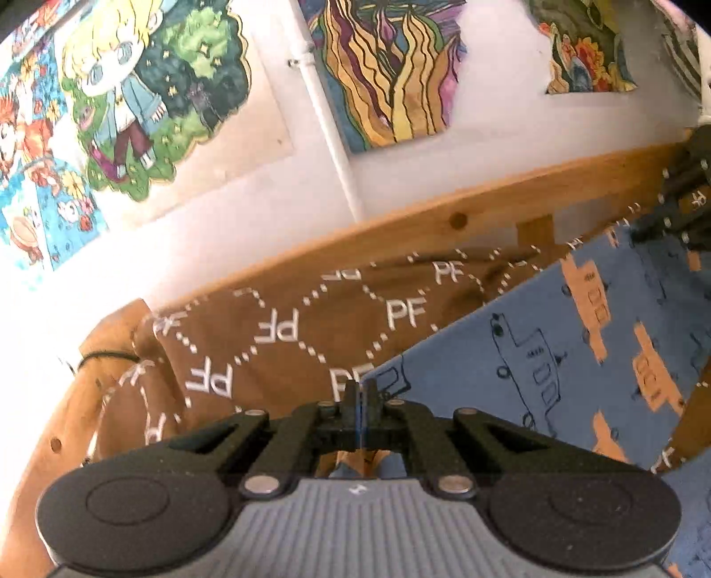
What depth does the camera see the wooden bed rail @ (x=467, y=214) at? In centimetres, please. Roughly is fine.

33 centimeters

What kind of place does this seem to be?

It looks like a bed with a wooden frame, set against a white wall.

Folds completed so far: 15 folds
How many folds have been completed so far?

15 folds have been completed so far.

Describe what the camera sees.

A black gripper is in the foreground, facing a brown patterned cloth and a blue cloth with orange shapes that lie against a wooden frame. Behind the frame is a white wall with colourful drawings on it. Part of another dark device shows at the right edge.

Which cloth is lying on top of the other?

The blue cloth with orange shapes is lying on the brown patterned cloth.

